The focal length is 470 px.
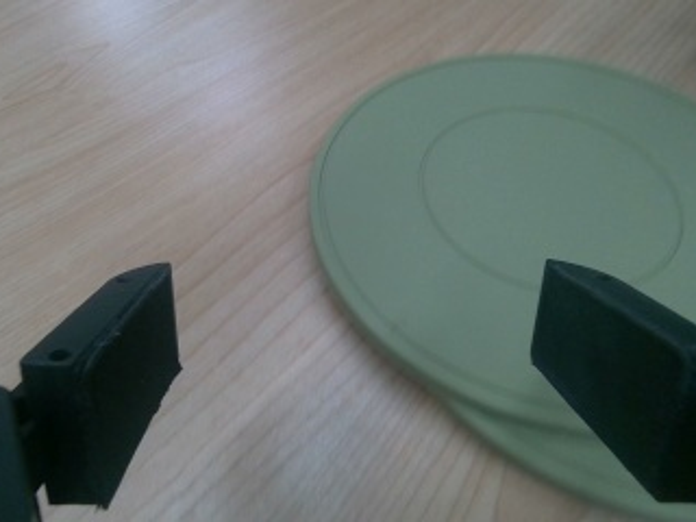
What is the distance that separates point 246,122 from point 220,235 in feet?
0.208

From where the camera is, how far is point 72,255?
0.550 ft

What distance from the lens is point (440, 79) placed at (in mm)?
213

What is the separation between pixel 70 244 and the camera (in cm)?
17.1

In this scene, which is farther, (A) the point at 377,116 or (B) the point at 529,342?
(A) the point at 377,116

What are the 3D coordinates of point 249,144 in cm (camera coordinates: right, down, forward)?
(-4.3, -5.0, 20.1)

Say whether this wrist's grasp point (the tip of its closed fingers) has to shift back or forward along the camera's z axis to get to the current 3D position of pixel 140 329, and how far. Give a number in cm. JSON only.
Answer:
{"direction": "back", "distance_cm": 3.9}

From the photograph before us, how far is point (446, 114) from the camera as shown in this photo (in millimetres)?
200

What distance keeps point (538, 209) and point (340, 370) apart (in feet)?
0.296

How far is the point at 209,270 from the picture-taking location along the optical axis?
0.165 meters

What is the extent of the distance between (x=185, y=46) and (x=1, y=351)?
0.578 ft

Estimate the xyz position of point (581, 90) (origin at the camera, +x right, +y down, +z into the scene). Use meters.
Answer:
(0.099, -0.073, 0.210)

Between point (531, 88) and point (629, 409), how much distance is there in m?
0.168

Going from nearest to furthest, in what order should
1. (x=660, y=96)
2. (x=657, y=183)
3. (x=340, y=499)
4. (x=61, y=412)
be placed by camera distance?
(x=61, y=412)
(x=340, y=499)
(x=657, y=183)
(x=660, y=96)

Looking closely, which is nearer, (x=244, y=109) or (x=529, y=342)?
(x=529, y=342)

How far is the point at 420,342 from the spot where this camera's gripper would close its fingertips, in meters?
0.040

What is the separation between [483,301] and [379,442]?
5.4cm

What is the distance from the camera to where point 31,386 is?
0.058 m

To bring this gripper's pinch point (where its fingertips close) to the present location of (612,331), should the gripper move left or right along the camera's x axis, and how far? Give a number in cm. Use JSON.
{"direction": "right", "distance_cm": 4.4}

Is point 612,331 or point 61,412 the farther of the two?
point 612,331

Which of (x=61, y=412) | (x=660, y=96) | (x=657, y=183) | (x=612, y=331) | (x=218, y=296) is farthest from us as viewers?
(x=660, y=96)

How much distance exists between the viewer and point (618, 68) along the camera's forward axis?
23.2 centimetres

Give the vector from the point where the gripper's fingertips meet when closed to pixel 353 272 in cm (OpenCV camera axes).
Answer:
(0.2, -0.4, 4.2)

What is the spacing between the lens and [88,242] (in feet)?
0.561

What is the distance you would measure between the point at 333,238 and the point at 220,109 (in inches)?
3.80

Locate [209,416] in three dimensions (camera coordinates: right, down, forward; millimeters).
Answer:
(-41, 46, 137)

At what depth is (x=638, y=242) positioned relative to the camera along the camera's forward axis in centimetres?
16.4
